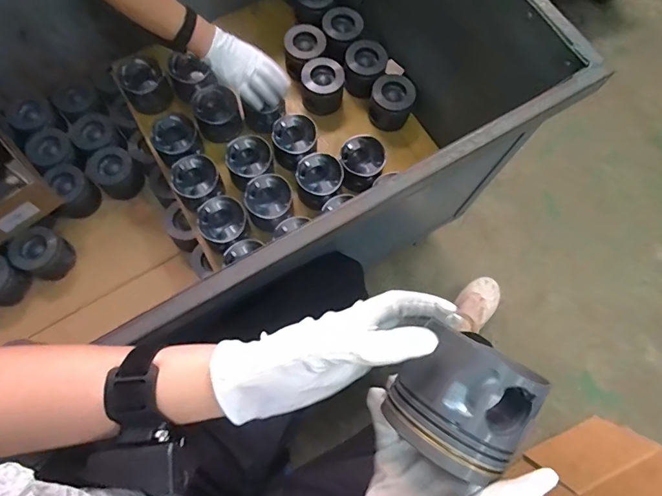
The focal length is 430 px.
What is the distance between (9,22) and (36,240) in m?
0.435

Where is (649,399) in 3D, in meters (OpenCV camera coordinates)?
(0.785, 0.374, 1.058)

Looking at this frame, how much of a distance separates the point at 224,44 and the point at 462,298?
30.61 inches

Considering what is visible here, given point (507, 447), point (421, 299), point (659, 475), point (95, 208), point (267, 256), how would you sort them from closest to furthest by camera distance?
point (507, 447) → point (421, 299) → point (267, 256) → point (659, 475) → point (95, 208)

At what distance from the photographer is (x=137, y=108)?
0.938m

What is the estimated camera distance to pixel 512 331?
3.577 feet

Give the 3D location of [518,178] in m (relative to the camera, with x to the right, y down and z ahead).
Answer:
(0.550, -0.204, 1.259)

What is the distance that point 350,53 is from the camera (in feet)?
3.020

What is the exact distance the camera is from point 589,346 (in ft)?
3.475

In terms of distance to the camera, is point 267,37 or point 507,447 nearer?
point 507,447

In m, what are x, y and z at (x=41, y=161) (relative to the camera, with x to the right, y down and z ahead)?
(-0.630, -0.189, 0.932)

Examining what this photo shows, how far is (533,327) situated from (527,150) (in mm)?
531

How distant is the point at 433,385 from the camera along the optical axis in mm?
270

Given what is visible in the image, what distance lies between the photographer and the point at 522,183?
1.257 m

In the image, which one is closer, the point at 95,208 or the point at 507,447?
the point at 507,447

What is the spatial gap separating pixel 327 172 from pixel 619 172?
3.111ft

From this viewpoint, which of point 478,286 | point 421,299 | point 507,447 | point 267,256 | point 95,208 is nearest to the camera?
point 507,447

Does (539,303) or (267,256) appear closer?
(267,256)

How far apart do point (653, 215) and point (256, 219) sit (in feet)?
3.754

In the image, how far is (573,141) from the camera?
4.194 ft

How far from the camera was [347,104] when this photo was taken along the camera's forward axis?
0.968 m

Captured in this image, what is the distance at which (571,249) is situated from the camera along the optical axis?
1215 mm

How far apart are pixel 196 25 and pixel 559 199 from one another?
1.057m
